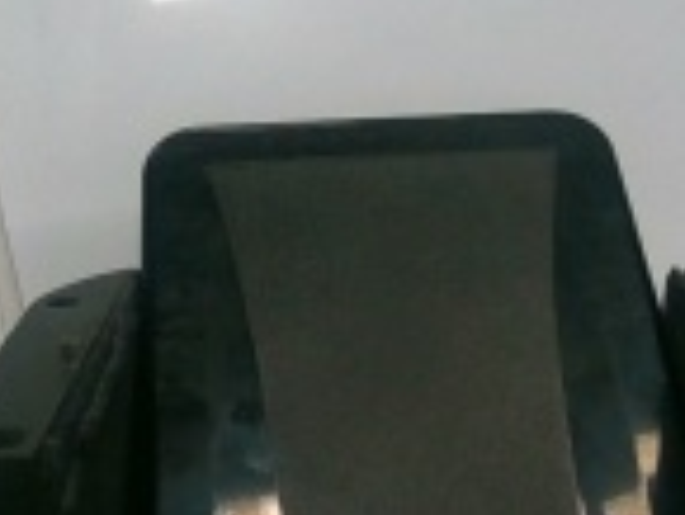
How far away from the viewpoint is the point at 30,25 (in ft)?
0.572

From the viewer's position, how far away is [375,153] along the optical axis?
103mm

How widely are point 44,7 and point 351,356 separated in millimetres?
114

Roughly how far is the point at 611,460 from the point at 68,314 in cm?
4.8

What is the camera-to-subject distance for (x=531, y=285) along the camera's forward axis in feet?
0.309

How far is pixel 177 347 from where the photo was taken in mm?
90

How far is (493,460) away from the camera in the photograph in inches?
3.31

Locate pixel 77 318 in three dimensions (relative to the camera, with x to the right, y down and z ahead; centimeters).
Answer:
(-2.3, 0.5, 8.8)

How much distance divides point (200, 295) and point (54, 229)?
6.6 centimetres

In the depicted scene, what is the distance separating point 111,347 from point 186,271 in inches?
0.47

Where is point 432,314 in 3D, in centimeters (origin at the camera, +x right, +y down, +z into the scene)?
(0.8, 0.5, 9.2)

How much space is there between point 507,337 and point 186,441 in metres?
0.030

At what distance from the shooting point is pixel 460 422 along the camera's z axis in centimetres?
8.6

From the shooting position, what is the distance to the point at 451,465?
84 mm

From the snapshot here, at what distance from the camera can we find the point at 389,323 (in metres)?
0.091

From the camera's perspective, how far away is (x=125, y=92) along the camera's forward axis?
0.167 meters

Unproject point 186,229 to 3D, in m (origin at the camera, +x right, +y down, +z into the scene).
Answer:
(-0.015, -0.003, 0.097)
